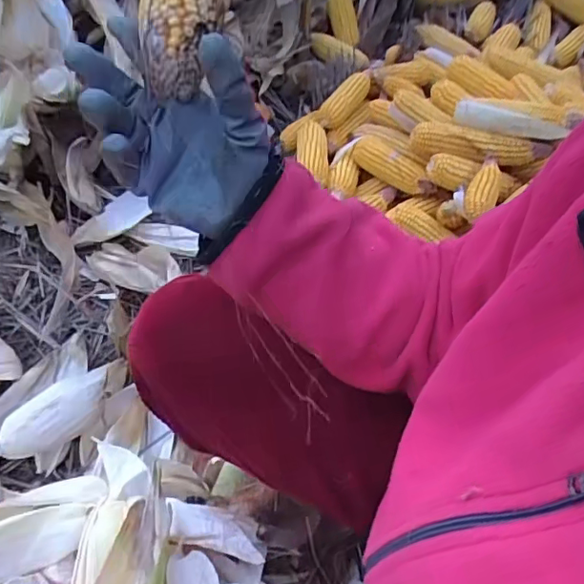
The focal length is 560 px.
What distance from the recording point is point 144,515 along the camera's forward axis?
23.71 inches

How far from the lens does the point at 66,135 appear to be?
1.086m

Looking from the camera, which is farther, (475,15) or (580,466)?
(475,15)

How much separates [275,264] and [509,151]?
704 millimetres

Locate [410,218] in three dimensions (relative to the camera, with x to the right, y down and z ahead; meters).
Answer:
(0.198, -0.123, 0.939)

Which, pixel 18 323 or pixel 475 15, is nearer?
pixel 18 323

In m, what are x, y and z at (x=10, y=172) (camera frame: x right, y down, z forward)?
(-0.521, -0.222, 1.044)

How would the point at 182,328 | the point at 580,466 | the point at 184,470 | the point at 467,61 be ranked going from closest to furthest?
1. the point at 580,466
2. the point at 182,328
3. the point at 184,470
4. the point at 467,61

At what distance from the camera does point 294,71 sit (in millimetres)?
1120

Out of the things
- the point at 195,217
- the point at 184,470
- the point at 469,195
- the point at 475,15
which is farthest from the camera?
the point at 475,15

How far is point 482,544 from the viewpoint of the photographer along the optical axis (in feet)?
0.851

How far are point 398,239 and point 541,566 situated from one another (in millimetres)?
262

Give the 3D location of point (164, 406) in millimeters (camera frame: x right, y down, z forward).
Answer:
(-107, 97, 475)

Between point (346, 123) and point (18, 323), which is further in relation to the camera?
point (346, 123)

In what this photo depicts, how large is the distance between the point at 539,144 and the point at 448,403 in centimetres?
76.9

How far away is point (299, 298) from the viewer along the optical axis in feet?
1.297

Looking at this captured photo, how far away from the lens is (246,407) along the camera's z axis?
1.566 feet

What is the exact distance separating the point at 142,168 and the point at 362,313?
182 millimetres

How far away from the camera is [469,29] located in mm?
1311

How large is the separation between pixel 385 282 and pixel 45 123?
0.903m

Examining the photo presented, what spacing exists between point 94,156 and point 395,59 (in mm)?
645

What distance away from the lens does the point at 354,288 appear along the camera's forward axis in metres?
0.403

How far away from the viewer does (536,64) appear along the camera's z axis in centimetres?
113.8
